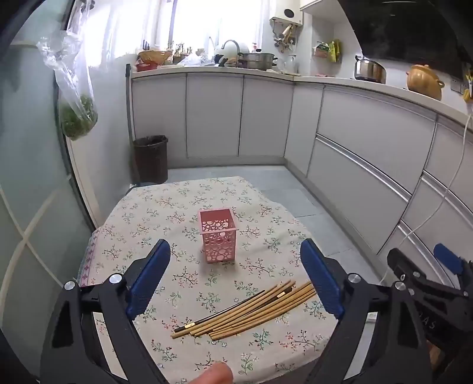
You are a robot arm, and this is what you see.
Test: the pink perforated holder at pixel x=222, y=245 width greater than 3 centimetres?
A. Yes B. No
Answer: A. Yes
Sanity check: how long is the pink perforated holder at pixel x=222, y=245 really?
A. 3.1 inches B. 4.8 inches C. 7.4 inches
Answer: B. 4.8 inches
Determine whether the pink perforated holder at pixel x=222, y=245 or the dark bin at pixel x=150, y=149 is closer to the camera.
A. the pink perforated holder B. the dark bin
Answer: A. the pink perforated holder
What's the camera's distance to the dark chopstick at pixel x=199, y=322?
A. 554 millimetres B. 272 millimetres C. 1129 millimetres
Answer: B. 272 millimetres
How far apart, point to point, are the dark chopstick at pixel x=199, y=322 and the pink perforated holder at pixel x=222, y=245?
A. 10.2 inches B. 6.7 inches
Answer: B. 6.7 inches
